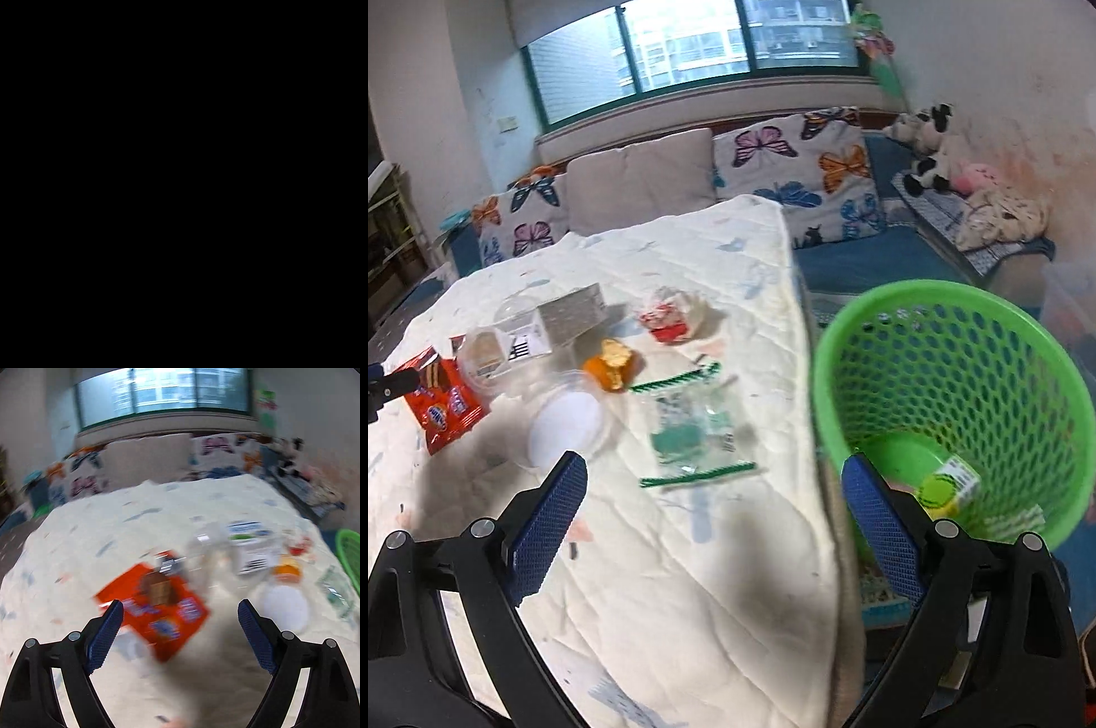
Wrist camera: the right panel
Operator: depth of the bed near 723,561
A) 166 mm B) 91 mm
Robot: A) 166 mm
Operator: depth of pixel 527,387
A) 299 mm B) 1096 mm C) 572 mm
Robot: A) 299 mm
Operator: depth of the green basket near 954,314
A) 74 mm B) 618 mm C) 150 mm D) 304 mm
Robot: D) 304 mm
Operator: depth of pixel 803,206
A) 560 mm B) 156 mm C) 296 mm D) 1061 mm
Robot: D) 1061 mm
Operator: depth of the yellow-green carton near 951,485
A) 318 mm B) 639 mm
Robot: A) 318 mm
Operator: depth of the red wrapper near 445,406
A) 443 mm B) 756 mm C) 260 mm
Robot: C) 260 mm
